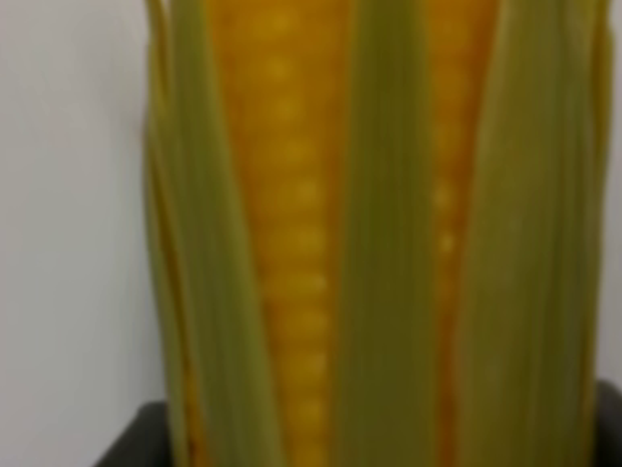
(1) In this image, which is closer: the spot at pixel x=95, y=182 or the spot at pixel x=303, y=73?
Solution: the spot at pixel x=303, y=73
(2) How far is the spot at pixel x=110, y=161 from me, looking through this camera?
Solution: 15.4 cm
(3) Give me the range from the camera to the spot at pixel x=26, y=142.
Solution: 15.5 cm
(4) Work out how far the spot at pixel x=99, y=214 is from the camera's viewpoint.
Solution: 15.4 cm
